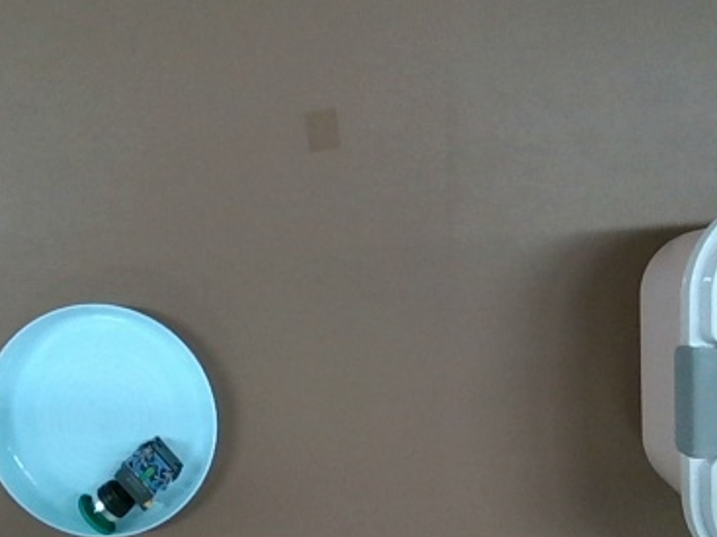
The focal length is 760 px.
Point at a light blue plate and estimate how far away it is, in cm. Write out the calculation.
Location: (96, 379)
Opposite edges: (14, 336), (183, 505)
Size in the image = sqrt((183 - 14)**2 + (505 - 336)**2) = 239 px
Actual size ~ 18.5 cm
Distance = focal length * actual size / size in the image = 760 * 18.5 / 239 = 58.8 cm
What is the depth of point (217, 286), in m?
0.587
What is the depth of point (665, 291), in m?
0.482
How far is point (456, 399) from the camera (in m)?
0.589
